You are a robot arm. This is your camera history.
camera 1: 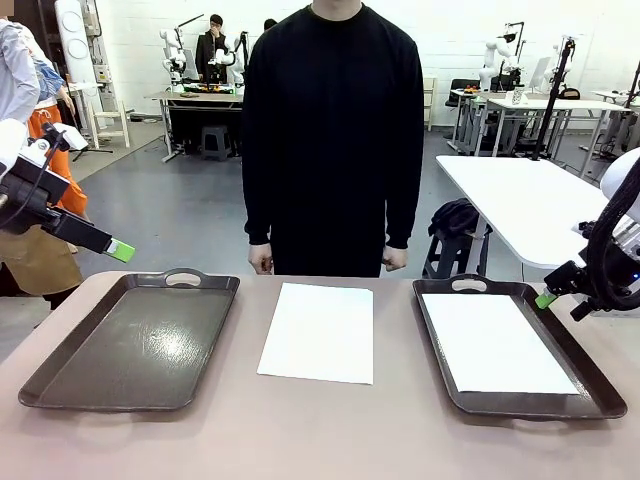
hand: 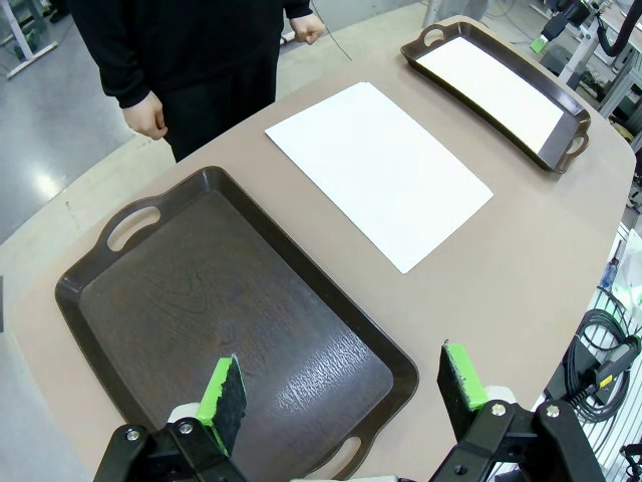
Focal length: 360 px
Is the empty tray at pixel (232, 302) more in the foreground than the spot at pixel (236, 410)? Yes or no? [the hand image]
no
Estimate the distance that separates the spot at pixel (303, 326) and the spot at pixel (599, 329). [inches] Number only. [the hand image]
25.3
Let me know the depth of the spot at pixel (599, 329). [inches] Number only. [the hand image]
23.3
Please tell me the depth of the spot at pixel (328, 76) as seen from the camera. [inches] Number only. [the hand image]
23.8
